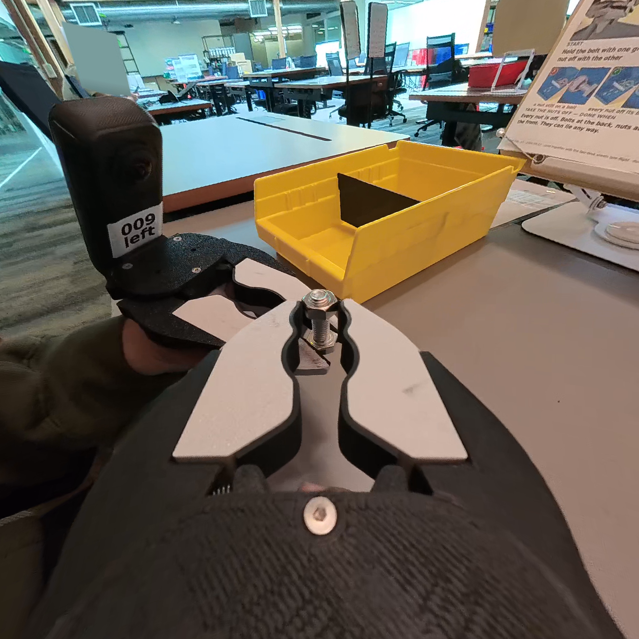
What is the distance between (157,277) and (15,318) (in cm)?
216.8

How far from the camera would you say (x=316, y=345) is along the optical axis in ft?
0.522

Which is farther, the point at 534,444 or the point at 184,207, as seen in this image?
the point at 184,207

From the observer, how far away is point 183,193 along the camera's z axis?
55.6 centimetres

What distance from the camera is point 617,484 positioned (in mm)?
178

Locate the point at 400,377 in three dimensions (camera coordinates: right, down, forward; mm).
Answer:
(24, 17, 84)

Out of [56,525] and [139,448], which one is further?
[56,525]

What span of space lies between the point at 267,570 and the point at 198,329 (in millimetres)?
128

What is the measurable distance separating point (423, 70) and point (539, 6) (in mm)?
3452

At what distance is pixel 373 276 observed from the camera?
30.3 centimetres

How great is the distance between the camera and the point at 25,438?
186mm

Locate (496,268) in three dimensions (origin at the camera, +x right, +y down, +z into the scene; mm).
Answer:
(227, -65, 359)

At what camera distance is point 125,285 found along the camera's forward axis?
6.48 inches

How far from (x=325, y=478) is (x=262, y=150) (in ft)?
2.727

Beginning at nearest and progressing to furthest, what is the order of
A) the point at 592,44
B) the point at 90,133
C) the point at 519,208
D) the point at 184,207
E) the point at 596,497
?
the point at 90,133
the point at 596,497
the point at 592,44
the point at 519,208
the point at 184,207

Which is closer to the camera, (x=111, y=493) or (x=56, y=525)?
(x=111, y=493)

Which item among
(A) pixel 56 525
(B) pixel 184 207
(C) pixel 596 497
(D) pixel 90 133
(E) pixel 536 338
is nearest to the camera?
(D) pixel 90 133

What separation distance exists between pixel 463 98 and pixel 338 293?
1.957 m

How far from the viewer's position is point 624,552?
0.154 metres

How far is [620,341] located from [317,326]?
30.2 centimetres

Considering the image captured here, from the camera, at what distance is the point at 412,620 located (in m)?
0.039

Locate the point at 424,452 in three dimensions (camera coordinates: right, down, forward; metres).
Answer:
(0.024, 0.031, 0.064)

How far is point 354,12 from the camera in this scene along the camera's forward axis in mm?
2171
